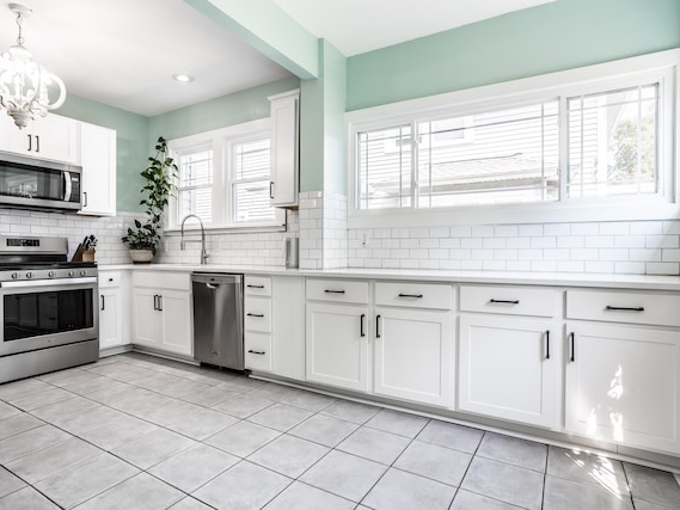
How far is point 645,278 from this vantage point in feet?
6.90

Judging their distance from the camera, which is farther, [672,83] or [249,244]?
[249,244]

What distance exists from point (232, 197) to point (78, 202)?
1457mm

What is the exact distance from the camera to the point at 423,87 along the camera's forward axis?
124 inches

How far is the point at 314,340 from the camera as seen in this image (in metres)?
2.93

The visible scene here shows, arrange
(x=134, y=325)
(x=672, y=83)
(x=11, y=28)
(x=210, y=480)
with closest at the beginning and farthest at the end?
(x=210, y=480) < (x=672, y=83) < (x=11, y=28) < (x=134, y=325)

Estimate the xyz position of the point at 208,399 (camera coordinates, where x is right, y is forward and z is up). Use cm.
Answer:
(-93, 282, -103)

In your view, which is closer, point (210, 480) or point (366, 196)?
point (210, 480)

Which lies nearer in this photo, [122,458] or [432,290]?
[122,458]

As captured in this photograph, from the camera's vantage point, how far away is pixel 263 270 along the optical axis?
3161mm

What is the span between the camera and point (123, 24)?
115 inches

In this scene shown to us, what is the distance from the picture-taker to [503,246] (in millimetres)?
2861

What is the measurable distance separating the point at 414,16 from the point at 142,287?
3.46 m

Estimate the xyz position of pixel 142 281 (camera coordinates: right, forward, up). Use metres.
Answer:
(-2.00, 4.02, -0.27)

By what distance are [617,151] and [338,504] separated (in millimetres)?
2627

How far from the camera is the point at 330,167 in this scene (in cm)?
332

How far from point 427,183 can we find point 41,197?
344 centimetres

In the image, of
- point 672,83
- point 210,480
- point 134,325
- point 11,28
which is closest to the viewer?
point 210,480

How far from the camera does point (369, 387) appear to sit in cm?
269

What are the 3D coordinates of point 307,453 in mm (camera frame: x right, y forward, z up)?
(-169, 2070, -1033)

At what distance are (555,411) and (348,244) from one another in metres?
1.98

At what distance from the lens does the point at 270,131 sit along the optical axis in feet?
12.1

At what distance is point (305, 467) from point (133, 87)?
3972 mm
